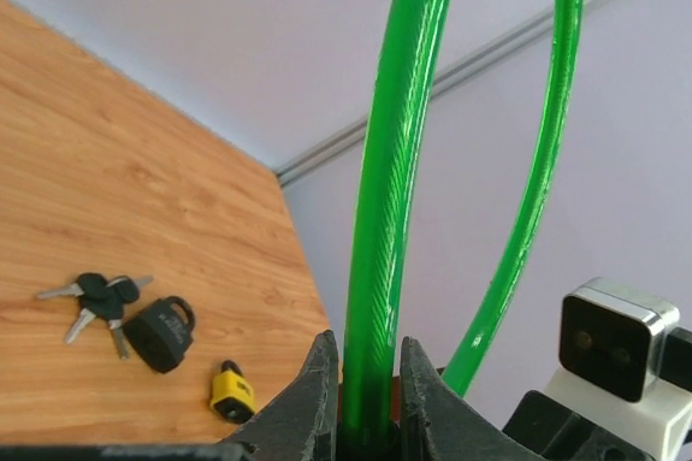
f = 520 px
the black padlock at x=155, y=331 observed depth ... 446 millimeters
the black padlock at x=155, y=331 width, estimated ... 55 millimeters
range to the yellow padlock at x=230, y=386 ... 509 millimeters
